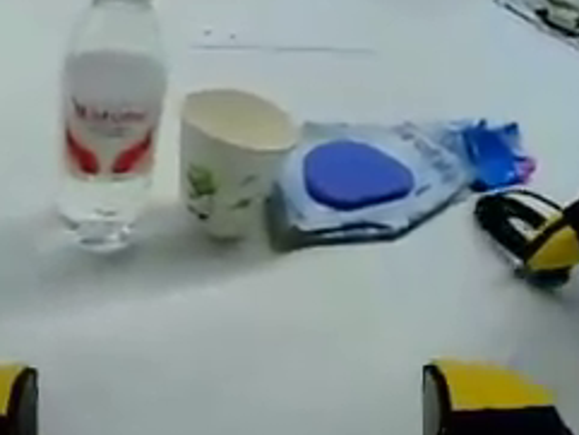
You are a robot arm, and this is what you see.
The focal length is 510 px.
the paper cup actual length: 9.3 cm
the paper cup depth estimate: 30.8 cm
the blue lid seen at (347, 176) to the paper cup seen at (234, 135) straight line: 13.4 cm
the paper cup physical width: 6.0 cm
